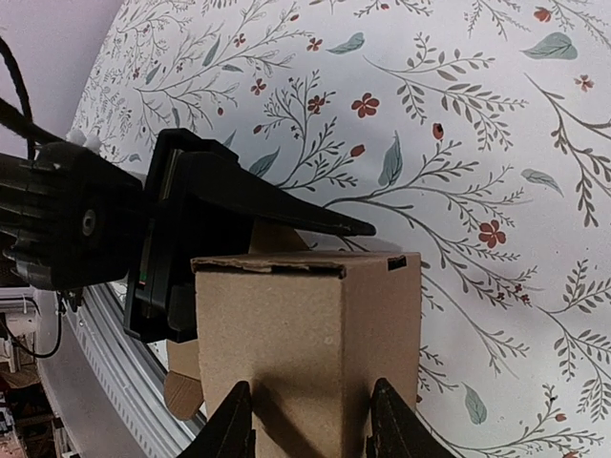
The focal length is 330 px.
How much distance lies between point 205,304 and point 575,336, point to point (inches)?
~6.8in.
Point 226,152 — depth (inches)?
~6.3in.
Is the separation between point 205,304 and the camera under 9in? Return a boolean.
True
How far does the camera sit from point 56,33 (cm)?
~40.5cm.
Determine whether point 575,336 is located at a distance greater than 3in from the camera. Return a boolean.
True
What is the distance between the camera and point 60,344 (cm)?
~47.9cm.
